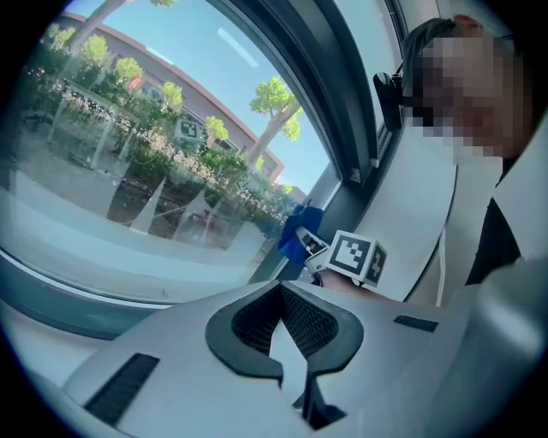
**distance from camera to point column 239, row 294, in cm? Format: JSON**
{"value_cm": 7.9}

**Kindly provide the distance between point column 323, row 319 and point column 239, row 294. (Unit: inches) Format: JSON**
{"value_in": 2.2}

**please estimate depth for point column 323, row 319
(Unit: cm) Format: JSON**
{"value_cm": 6.0}

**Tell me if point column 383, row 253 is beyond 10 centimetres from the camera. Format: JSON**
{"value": true}

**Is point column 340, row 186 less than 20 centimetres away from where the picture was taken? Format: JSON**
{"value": false}

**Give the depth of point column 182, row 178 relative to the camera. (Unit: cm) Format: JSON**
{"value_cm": 21.4}

